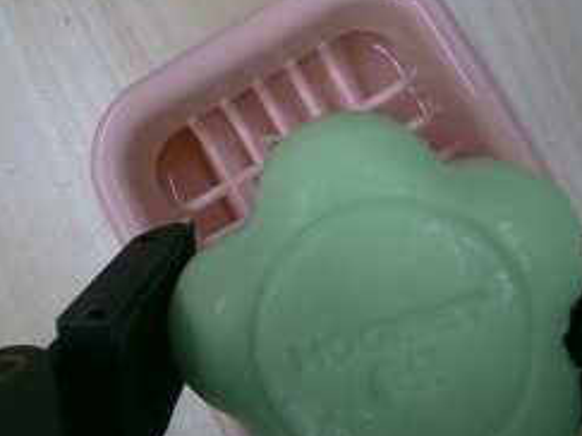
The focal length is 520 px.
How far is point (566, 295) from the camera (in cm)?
7.6
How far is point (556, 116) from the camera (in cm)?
13.8
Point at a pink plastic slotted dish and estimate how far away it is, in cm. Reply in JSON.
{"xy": [355, 44], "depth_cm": 12.1}
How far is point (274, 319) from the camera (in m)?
0.07
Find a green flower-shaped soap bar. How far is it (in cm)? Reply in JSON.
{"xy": [370, 315], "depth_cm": 6.9}
